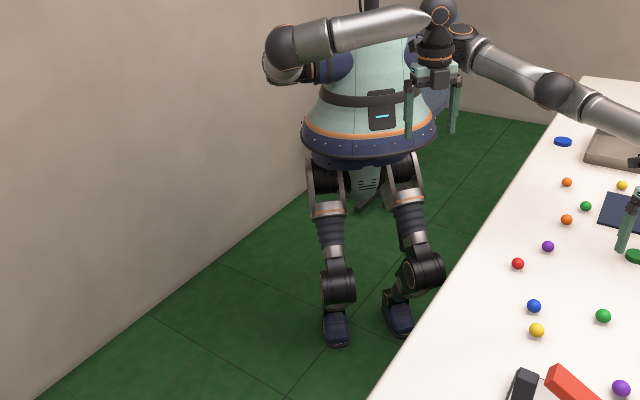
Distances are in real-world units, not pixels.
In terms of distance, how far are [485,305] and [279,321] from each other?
114.4cm

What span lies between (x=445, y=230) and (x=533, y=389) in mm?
1747

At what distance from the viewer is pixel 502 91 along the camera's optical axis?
134.86 inches

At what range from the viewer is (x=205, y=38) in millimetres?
1895

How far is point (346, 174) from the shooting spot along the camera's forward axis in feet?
5.007

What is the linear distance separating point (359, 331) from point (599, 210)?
99.3 centimetres

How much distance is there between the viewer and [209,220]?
7.180ft

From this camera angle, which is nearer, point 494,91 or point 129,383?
point 129,383

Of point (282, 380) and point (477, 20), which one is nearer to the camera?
point (282, 380)

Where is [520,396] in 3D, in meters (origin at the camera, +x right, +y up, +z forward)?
(0.290, -0.284, 0.691)

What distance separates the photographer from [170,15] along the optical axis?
5.693ft

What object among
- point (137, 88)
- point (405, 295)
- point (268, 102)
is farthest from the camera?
point (268, 102)

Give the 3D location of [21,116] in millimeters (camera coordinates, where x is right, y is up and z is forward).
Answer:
(-879, 246, 1407)

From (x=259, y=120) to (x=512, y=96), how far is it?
2028mm

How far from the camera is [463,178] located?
9.196ft

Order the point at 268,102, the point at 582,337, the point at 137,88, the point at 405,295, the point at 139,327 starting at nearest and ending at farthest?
the point at 582,337 → the point at 405,295 → the point at 137,88 → the point at 139,327 → the point at 268,102

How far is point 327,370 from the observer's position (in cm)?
171.6

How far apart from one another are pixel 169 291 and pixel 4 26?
3.923ft

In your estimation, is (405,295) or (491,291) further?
(405,295)

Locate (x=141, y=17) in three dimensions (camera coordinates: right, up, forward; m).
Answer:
(-0.614, 0.628, 1.642)

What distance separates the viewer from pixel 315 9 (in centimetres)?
242.7

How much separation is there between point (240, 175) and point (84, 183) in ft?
2.568

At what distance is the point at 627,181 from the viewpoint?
50.71 inches
